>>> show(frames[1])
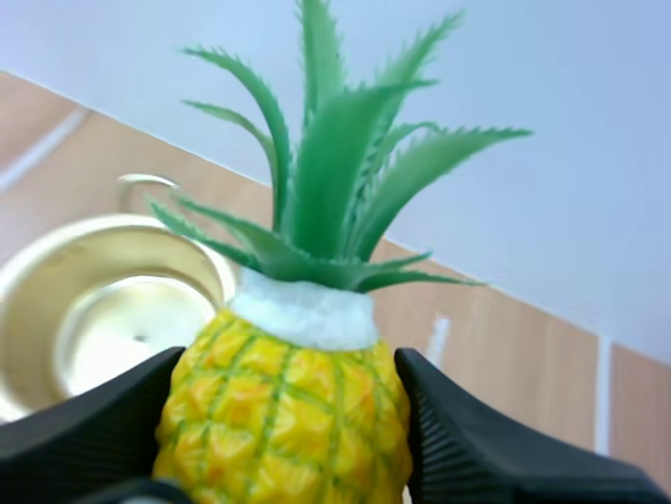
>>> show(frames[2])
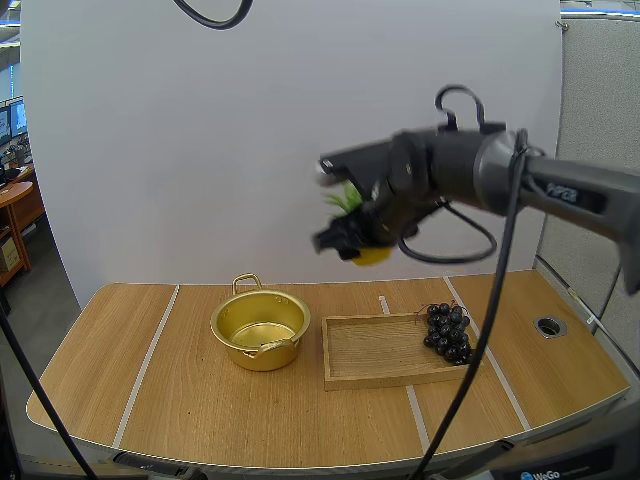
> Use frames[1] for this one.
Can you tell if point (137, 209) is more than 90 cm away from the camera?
no
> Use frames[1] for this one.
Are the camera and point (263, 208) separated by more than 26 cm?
yes
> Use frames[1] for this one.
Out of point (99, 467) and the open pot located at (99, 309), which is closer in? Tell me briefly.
Point (99, 467) is in front.
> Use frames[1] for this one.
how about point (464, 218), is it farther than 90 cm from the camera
no
